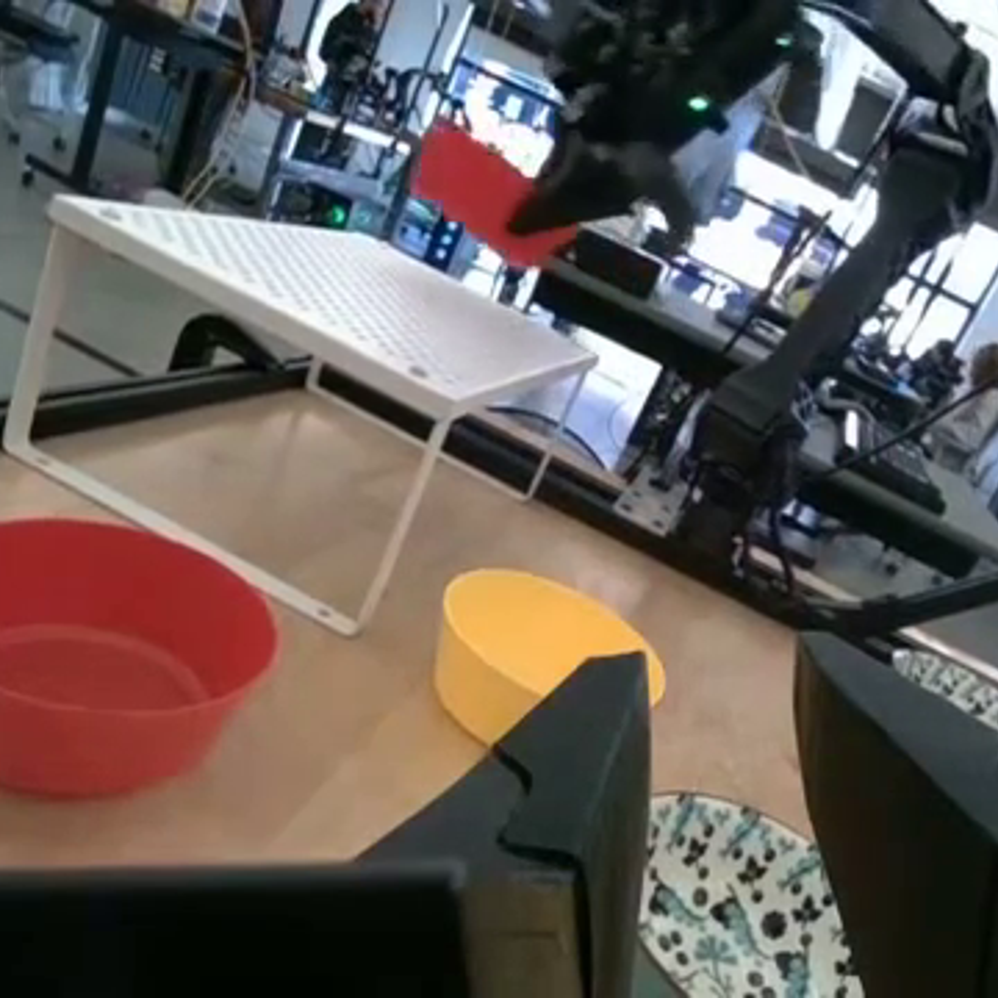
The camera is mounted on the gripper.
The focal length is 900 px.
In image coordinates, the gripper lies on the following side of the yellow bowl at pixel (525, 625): right.
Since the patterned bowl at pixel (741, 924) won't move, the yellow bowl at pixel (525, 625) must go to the right in the image to meet it.
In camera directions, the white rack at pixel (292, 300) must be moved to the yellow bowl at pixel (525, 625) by 0.108m right, 0.165m down and 0.055m forward.
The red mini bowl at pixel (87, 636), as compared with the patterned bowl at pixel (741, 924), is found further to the left in the image.
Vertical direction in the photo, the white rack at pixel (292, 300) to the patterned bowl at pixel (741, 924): down.
